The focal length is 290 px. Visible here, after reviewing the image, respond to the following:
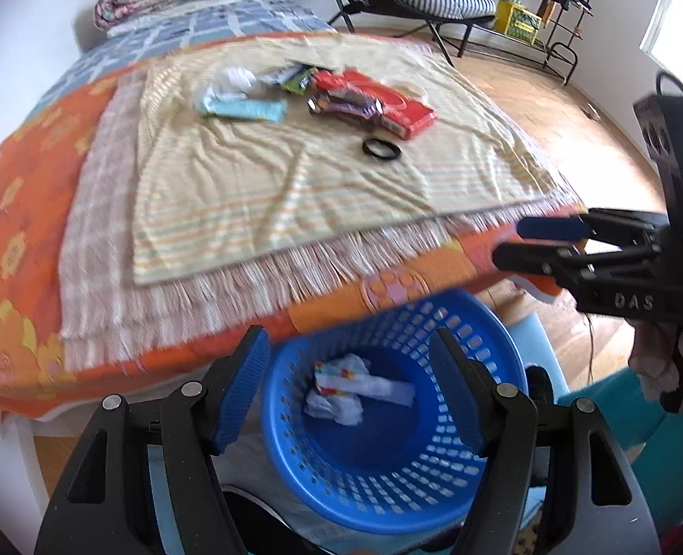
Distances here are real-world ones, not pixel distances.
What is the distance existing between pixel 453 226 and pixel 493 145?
0.172m

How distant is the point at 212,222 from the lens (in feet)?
0.713

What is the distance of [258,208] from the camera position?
0.228 metres

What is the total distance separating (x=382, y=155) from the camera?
26.7cm

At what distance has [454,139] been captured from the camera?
31.0 centimetres

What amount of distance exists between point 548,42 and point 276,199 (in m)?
2.913

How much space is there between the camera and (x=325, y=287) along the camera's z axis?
21.2cm

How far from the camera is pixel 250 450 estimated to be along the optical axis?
0.396 meters

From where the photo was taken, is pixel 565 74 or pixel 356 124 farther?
pixel 565 74

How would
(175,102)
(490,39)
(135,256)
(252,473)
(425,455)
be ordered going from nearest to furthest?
(135,256) < (175,102) < (425,455) < (252,473) < (490,39)

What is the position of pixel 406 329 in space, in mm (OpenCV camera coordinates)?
(85, 69, 374)

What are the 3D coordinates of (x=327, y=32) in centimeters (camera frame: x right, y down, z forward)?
(-3.7, -58.0, 51.9)

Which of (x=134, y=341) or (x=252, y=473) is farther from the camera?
(x=252, y=473)

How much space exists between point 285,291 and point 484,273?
17.2cm

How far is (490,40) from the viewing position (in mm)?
1560

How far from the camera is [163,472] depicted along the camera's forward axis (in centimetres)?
34.5

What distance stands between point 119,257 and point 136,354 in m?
0.084

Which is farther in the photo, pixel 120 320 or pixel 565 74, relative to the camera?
pixel 565 74

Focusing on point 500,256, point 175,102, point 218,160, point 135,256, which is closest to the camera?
point 500,256

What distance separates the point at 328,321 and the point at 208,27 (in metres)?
0.940

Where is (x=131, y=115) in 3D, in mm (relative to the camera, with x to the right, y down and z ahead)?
(-290, -213, 277)

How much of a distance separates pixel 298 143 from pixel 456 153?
0.584 ft

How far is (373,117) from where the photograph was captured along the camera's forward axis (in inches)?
10.96
